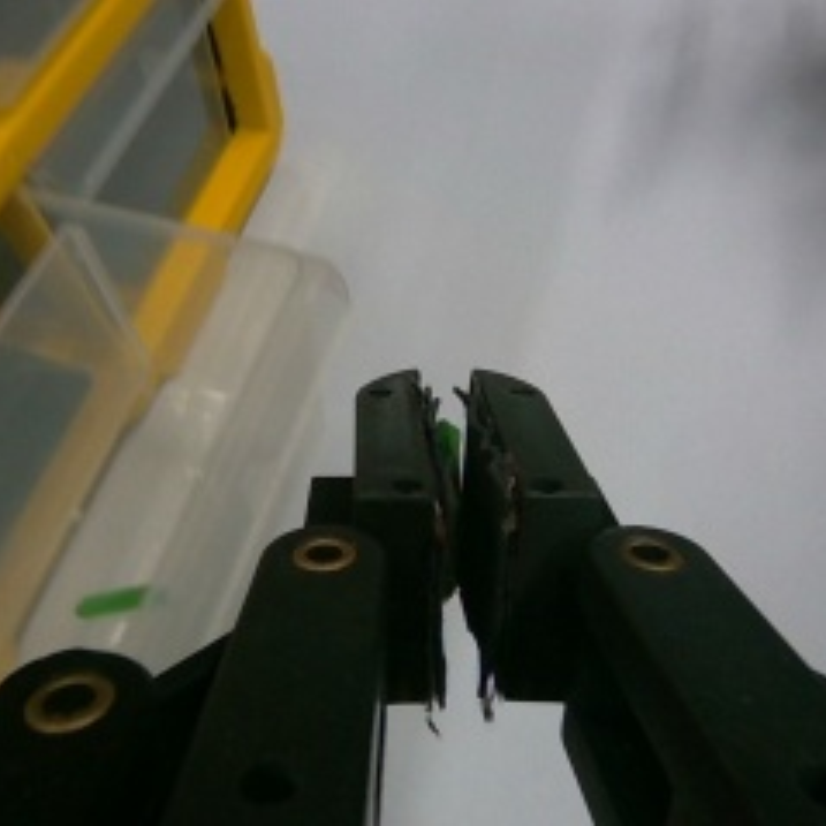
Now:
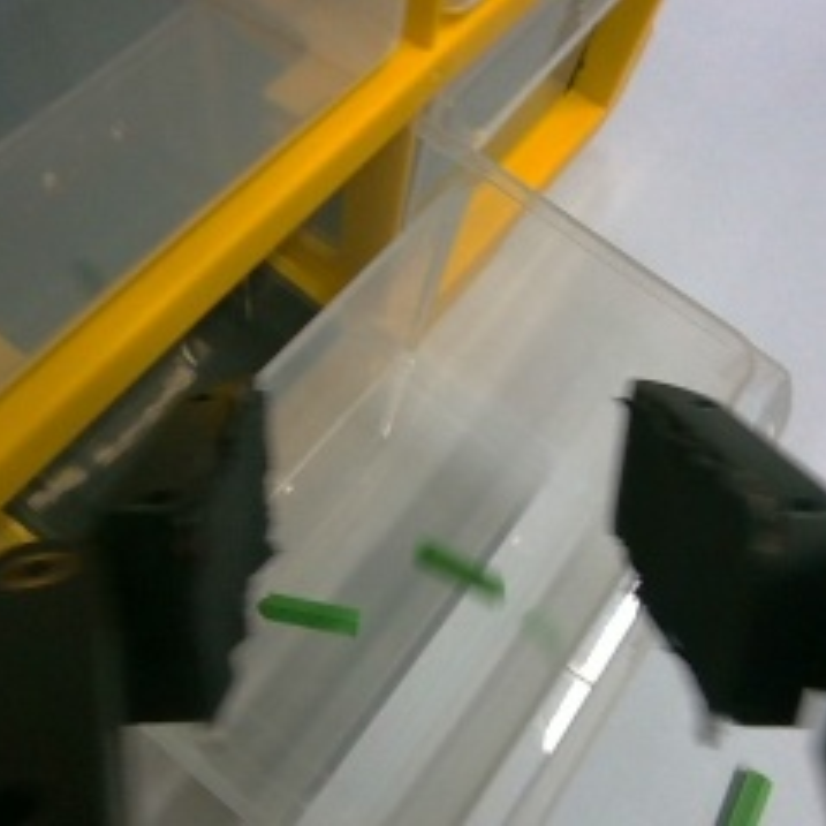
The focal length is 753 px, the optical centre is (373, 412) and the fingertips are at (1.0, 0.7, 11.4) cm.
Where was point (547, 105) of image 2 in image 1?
[220, 146]
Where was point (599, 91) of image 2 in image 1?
[258, 120]
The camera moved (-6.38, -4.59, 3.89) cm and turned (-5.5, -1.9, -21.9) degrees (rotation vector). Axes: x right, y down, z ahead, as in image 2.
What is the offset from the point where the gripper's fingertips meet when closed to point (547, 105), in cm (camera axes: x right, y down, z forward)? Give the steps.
Match in image 1: (220, 146)
Lens distortion: small
With the camera's turn undone = (220, 146) rotated by (5.5, 1.9, 21.9) degrees = (367, 29)
Parallax in x = 367 - 547 = -180 px
Pixels from centre = 367 - 373 = -6 px
Depth = (focal length * move right - pixels from centre * move ahead) / parallax = (753 * (-6.38) - (-6) * 3.89) / (-180) = (-4804.14 - (-23.34)) / (-180) = -4780.8 / (-180) = 26.6 cm
Right of the camera = (x - centre x) * depth / focal length = (547 - 373) * 26.6 / 753 = 6.1 cm
Down from the camera = (y - centre y) * depth / focal length = (105 - 412) * 26.6 / 753 = -10.8 cm
Offset = (right, down, depth) - fingertips = (6.1, -10.8, 26.6) - (1.0, 0.7, 11.4) = (5.1, -11.5, 15.2) cm
Between the fingers? no
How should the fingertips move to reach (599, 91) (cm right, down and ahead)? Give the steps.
Match in image 1: (258, 120)
Lens distortion: small
With the camera's turn undone = (258, 120) rotated by (5.5, 1.9, 21.9) degrees = (414, 17)
Parallax in x = 414 - 599 = -185 px
Pixels from centre = 414 - 373 = 41 px
Depth = (focal length * move right - pixels from centre * move ahead) / parallax = (753 * (-6.38) - 41 * 3.89) / (-185) = (-4804.14 - 159.49) / (-185) = -4963.63 / (-185) = 26.8 cm
Right of the camera = (x - centre x) * depth / focal length = (599 - 373) * 26.8 / 753 = 8.0 cm
Down from the camera = (y - centre y) * depth / focal length = (91 - 412) * 26.8 / 753 = -11.4 cm
Offset = (right, down, depth) - fingertips = (8.0, -11.4, 26.8) - (1.0, 0.7, 11.4) = (7.0, -12.1, 15.4) cm
Between the fingers? no
